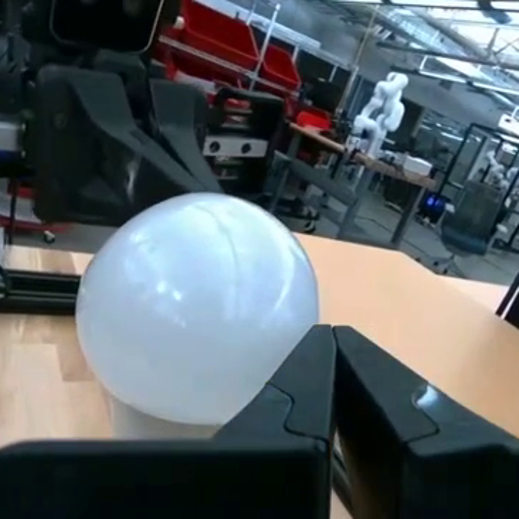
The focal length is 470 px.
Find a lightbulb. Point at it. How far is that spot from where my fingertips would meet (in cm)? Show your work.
Where the fingertips would meet: pixel (333, 339), depth ≈ 10.9 cm
Lightbulb: pixel (196, 297), depth ≈ 10.1 cm
Forward = object depth - fingertip depth = 10.1 - 10.9 = -0.8 cm
Right of the fingertips ≈ -3.0 cm
Down from the fingertips ≈ -1.0 cm
Total distance = √(forward² + right² + down²) = √((-0.8)² + (-3.0)² + (-1.0)²) = 3.3 cm
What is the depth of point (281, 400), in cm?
6.8
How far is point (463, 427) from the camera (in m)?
0.06
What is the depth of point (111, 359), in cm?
10.0
